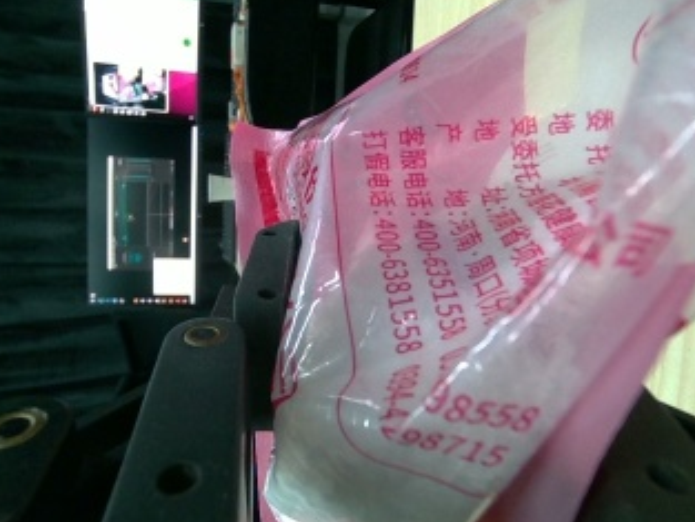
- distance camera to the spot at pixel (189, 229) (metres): 1.81
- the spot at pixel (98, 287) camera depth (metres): 1.79
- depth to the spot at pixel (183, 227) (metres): 1.81
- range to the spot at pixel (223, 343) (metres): 0.07
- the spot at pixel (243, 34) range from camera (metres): 1.19
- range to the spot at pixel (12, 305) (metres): 1.86
